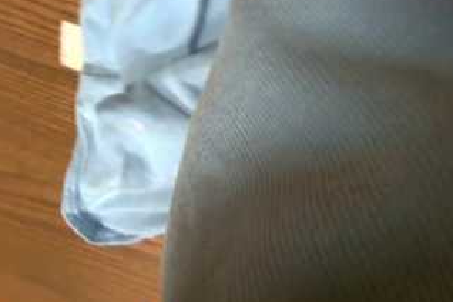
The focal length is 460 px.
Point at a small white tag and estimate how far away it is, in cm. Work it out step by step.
Location: (73, 44)
Edge pixels: (71, 22), (71, 69)
Size in pixels = 69 - 22 = 47 px
Actual size ≈ 2.7 cm
Depth = focal length · actual size / size in pixels = 460 · 2.7 / 47 = 26.4 cm
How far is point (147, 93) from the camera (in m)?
0.205
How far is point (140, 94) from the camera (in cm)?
20.7
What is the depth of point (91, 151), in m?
0.240
